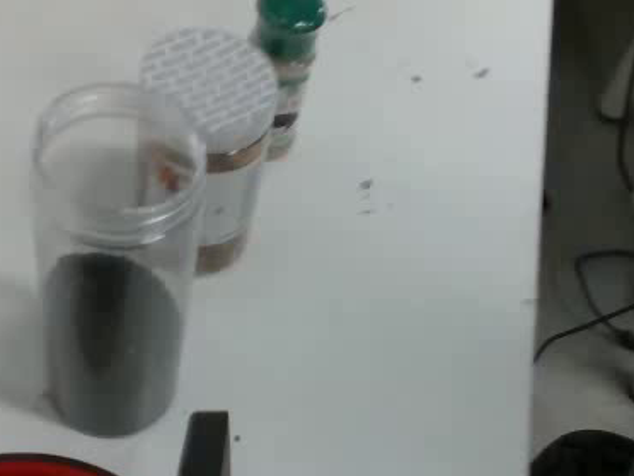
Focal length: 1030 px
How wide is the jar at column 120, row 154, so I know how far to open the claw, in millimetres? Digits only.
60
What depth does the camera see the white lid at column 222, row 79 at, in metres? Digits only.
0.467
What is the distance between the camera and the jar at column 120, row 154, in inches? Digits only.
15.5
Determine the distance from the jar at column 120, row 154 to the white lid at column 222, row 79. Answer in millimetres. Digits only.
94
